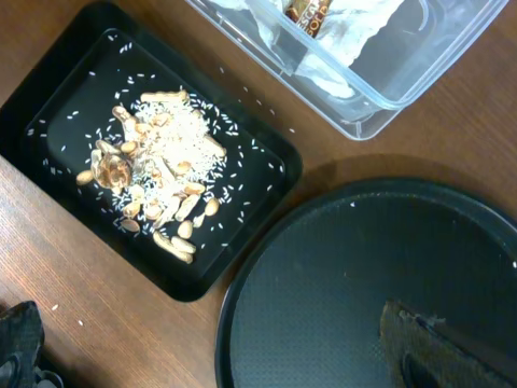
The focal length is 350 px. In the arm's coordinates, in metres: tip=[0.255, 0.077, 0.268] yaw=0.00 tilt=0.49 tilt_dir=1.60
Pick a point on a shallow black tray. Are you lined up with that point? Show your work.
Shallow black tray: at (103, 50)
Spot straight below the gripper: (217, 236)
Offset right in the image ≈ -0.125 m
Offset up in the image ≈ 0.201 m
Image right, in the arm's axes = (cos(yaw), sin(yaw)) = (cos(0.00), sin(0.00)) = (1.000, 0.000)
Image up, in the arm's axes = (-sin(yaw), cos(yaw)) = (0.000, 1.000)
Move = offset right × image right + offset up × image up = -0.125 × (1.000, 0.000) + 0.201 × (0.000, 1.000) = (-0.125, 0.201) m
Target = tip + move = (0.255, 0.077) + (-0.125, 0.201) = (0.130, 0.278) m
Distance to move = √((-0.125)² + 0.201²) = 0.237 m
Lined up (within 0.02 m)? 0.237 ≥ 0.02, so no
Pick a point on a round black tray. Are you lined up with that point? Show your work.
Round black tray: at (396, 238)
Spot straight below the gripper: (217, 236)
Offset right in the image ≈ 0.191 m
Offset up in the image ≈ -0.001 m
Image right, in the arm's axes = (cos(yaw), sin(yaw)) = (cos(0.00), sin(0.00)) = (1.000, 0.000)
Image up, in the arm's axes = (-sin(yaw), cos(yaw)) = (0.000, 1.000)
Move = offset right × image right + offset up × image up = 0.191 × (1.000, 0.000) + (-0.001) × (0.000, 1.000) = (0.191, -0.001) m
Target = tip + move = (0.255, 0.077) + (0.191, -0.001) = (0.446, 0.076) m
Distance to move = √(0.191² + (-0.001)²) = 0.191 m
Lined up (within 0.02 m)? 0.191 ≥ 0.02, so no
